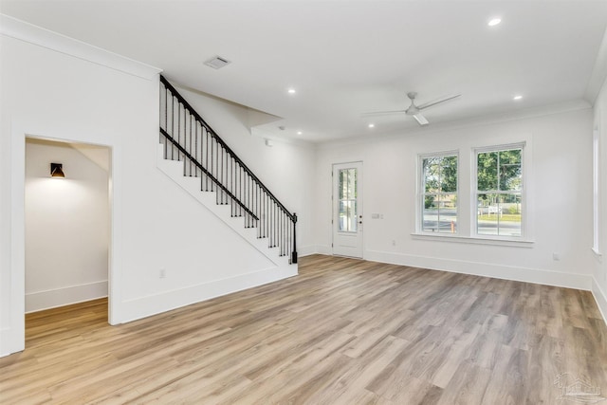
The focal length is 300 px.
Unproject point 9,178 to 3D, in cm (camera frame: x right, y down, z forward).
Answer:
(-272, -22, 275)

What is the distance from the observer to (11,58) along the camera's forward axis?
2795mm

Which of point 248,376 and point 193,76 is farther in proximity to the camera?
point 193,76

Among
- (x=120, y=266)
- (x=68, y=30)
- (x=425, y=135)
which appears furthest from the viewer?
(x=425, y=135)

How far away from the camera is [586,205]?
469cm

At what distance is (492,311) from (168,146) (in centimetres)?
518

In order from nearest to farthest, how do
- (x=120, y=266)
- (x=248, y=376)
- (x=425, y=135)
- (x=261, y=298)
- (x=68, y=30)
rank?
(x=248, y=376)
(x=68, y=30)
(x=120, y=266)
(x=261, y=298)
(x=425, y=135)

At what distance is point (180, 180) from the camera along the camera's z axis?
3.98 m

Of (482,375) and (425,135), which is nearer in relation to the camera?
(482,375)

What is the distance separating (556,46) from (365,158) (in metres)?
4.39

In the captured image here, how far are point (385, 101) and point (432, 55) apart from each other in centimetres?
147

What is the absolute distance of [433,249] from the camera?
6.23 m

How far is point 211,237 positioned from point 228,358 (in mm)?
2012

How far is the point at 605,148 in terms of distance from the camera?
3.57 m

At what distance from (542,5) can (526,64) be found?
1.24 meters

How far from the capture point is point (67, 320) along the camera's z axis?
352cm

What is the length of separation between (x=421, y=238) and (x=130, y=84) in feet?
19.1

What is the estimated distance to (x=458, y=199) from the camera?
5.95 m

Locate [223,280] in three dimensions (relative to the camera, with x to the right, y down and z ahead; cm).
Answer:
(-121, 118, 451)

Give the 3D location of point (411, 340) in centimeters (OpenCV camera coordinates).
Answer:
(111, 141, 306)

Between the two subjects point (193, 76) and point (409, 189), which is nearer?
point (193, 76)

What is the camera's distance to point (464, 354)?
2.78 m

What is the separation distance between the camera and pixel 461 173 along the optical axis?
590cm
